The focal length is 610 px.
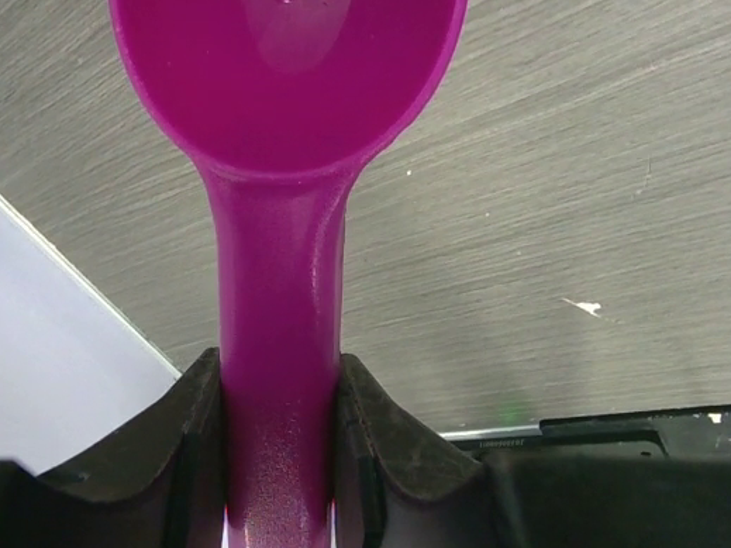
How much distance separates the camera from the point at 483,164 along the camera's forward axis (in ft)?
0.990

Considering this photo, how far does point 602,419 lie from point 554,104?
0.234 metres

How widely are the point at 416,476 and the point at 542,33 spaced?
226 mm

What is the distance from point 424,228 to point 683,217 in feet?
0.395

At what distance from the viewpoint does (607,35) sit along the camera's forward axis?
25.0cm

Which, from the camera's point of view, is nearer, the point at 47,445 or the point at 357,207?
the point at 357,207

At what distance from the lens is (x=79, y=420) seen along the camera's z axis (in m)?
0.495

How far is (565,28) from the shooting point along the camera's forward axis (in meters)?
0.251

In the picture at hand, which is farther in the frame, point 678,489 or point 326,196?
point 326,196

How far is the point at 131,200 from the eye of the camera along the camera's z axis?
0.371 m

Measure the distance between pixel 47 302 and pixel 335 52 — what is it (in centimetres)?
48.4

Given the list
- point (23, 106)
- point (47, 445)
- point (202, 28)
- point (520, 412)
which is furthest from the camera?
point (47, 445)

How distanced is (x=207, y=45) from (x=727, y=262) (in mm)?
295

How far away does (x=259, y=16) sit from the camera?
3.79 inches

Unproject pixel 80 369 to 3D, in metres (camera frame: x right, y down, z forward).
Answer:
(-0.252, 0.085, 0.509)

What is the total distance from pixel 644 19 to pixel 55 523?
0.264 metres

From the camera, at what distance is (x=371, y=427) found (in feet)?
0.304

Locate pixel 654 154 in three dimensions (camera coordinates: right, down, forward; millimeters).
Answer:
(124, -52, 281)

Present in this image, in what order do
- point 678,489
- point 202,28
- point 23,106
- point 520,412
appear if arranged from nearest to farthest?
point 678,489, point 202,28, point 23,106, point 520,412

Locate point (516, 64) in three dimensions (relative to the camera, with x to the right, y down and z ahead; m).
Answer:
(0.062, -0.087, 0.265)

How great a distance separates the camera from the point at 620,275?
33.3cm

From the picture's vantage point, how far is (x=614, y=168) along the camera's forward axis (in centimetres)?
29.0

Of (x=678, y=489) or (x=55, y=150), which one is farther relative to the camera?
(x=55, y=150)
